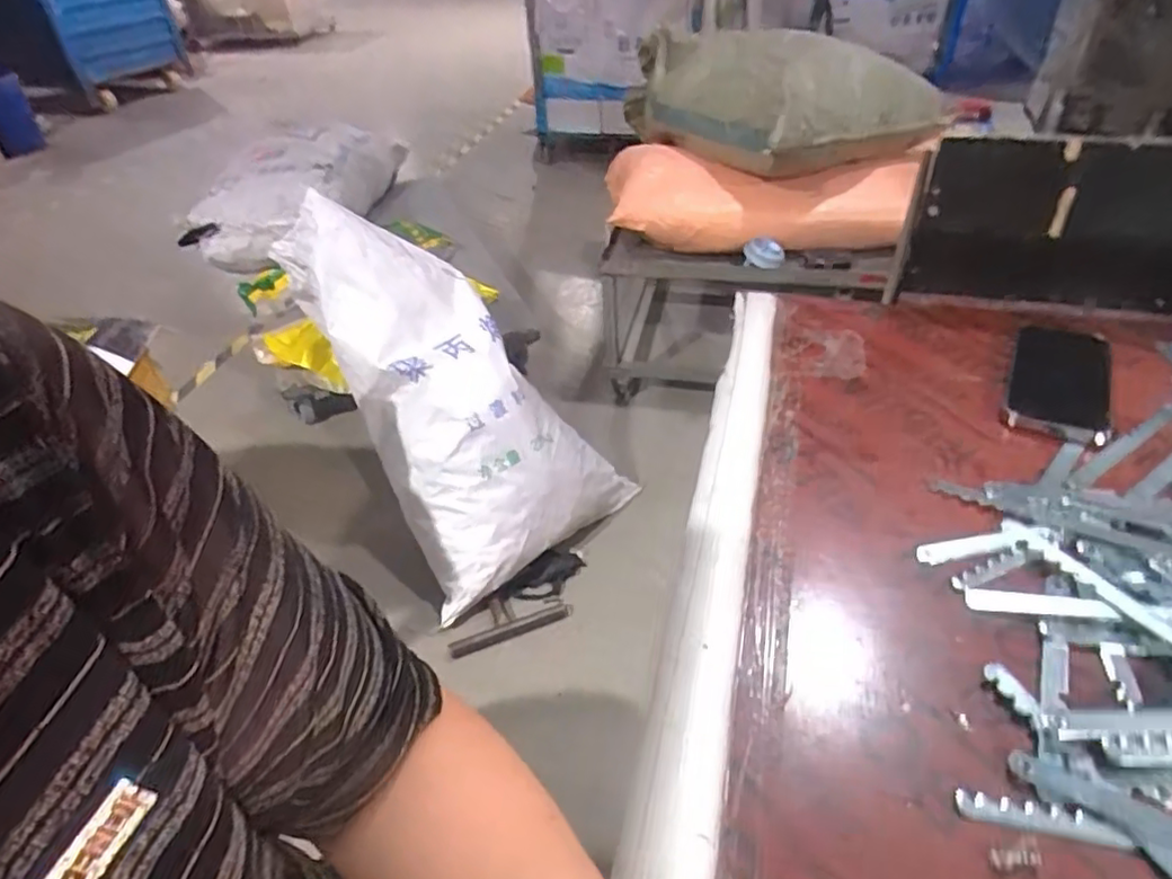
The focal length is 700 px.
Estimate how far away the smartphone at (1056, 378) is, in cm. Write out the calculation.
Opposite edges: (1061, 328), (1061, 438)
Actual size parallel to the image plane ≈ 9.0 cm
Size in pixels = 438 - 328 = 110 px
Distance = focal length · actual size / size in pixels = 700 · 9.0 / 110 = 57.3 cm
